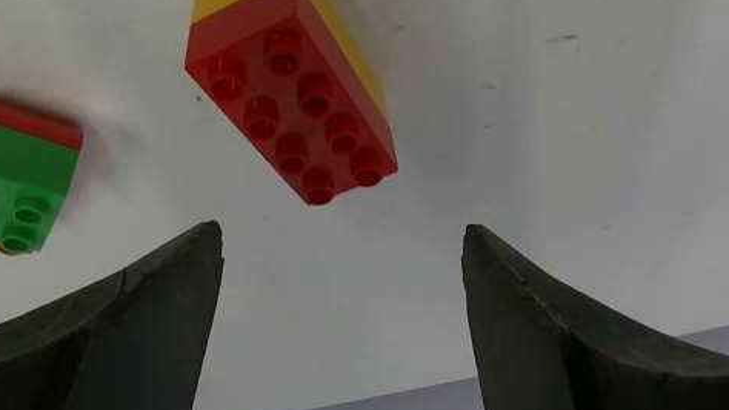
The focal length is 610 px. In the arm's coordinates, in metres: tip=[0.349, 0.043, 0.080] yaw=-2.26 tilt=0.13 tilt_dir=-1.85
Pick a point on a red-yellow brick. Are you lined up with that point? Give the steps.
Red-yellow brick: pixel (292, 94)
Going straight down, the gripper lands at: (331, 151)
Error right in the picture: about -0.009 m
Error up in the picture: about 0.019 m
Picture right, in the arm's axes = (cos(yaw), sin(yaw)) = (cos(-2.26), sin(-2.26)) = (-0.636, -0.772)
Picture up, in the arm's axes = (-sin(yaw), cos(yaw)) = (0.772, -0.636)
Move = error right * picture right + error up * picture up = -0.009 * (-0.636, -0.772) + 0.019 * (0.772, -0.636) = (0.020, -0.005) m
New position = tip + move = (0.349, 0.043) + (0.020, -0.005) = (0.369, 0.038) m
Length of the move = sqrt(0.020^2 + (-0.005)^2) = 0.021 m
Lined up (within 0.02 m)? 0.021 >= 0.02, so no
